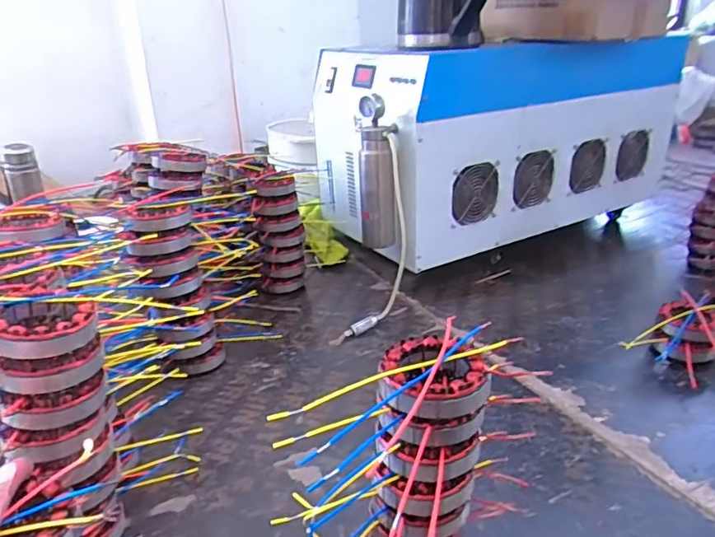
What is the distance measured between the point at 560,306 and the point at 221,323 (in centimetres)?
57.2

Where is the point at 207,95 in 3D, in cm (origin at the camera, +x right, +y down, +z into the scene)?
(-39.8, -45.9, 146.1)

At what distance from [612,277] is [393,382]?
839 mm

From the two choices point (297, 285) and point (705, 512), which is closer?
point (705, 512)

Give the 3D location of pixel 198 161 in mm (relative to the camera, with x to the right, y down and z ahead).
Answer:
(-259, -175, 897)

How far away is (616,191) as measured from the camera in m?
1.232

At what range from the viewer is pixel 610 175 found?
1.210 meters

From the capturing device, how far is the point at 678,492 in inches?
23.06

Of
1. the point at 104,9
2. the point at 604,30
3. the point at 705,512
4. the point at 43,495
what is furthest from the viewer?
the point at 104,9

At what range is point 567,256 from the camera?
114.5 cm

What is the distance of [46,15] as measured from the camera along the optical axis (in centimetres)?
166.5

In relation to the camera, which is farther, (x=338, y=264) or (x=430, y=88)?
(x=430, y=88)

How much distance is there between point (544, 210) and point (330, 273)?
1.501 ft

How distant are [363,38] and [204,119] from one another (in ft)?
1.859

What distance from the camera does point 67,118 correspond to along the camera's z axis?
5.866 feet

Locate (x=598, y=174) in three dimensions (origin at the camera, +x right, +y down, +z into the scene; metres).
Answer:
(0.521, -0.204, 1.195)

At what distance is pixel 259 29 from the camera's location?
65.09 inches

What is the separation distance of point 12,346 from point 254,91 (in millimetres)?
1413

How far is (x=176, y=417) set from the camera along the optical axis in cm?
73.2

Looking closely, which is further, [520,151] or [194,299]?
[520,151]

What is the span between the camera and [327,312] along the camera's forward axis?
0.994 metres

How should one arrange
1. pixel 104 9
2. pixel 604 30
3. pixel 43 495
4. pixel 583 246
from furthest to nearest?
pixel 104 9 → pixel 583 246 → pixel 604 30 → pixel 43 495

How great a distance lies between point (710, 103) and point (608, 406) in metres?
2.064
